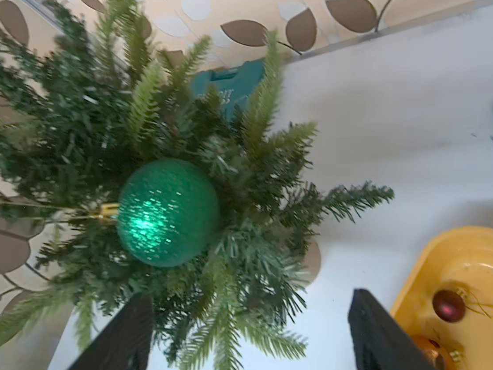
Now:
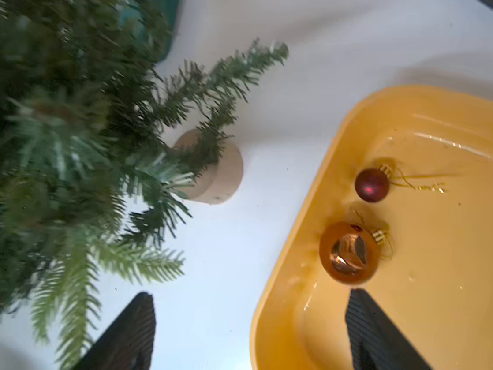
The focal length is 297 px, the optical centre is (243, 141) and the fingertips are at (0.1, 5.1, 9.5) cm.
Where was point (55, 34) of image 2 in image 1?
[255, 174]
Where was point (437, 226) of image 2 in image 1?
out of view
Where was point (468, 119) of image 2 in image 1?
out of view
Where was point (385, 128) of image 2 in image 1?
[460, 256]
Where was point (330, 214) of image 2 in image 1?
[408, 325]
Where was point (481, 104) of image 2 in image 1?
out of view
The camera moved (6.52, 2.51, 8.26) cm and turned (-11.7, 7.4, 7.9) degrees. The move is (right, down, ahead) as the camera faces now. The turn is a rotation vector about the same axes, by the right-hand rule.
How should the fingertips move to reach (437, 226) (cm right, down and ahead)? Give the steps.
Match in image 1: out of view, so can't triangulate
Depth: about 23.8 cm
Right of the camera: about 15.5 cm
Down from the camera: about 6.4 cm
From the fingertips = (right, down, depth) - fingertips = (15.5, 6.4, 23.8) - (0.1, 5.1, 9.5) = (15.4, 1.3, 14.3) cm
Between the fingers? no
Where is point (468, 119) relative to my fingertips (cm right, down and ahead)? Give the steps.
Match in image 1: out of view, so can't triangulate
Depth: about 21.5 cm
Right of the camera = (x - centre x) * depth / focal length = (468 - 243) * 21.5 / 297 = 16.3 cm
Down from the camera = (y - centre y) * depth / focal length = (119 - 141) * 21.5 / 297 = -1.6 cm
From the fingertips = (right, down, depth) - fingertips = (16.3, -1.6, 21.5) - (0.1, 5.1, 9.5) = (16.2, -6.7, 12.0) cm
Between the fingers? no
